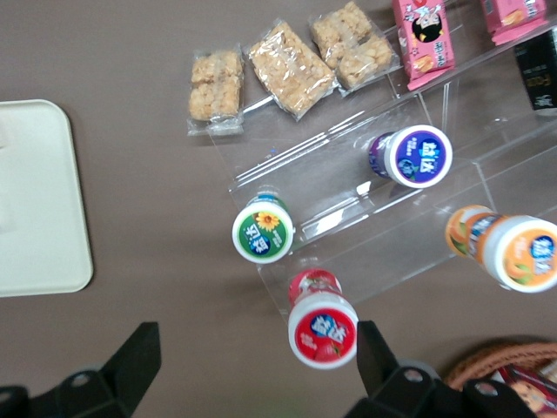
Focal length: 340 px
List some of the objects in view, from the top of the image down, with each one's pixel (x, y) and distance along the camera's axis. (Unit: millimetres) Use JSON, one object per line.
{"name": "pink snack package", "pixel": [423, 33], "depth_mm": 367}
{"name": "white plastic tray", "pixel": [44, 248], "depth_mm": 474}
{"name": "brown wicker basket", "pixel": [533, 356], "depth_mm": 469}
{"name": "red snack package", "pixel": [538, 393], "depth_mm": 446}

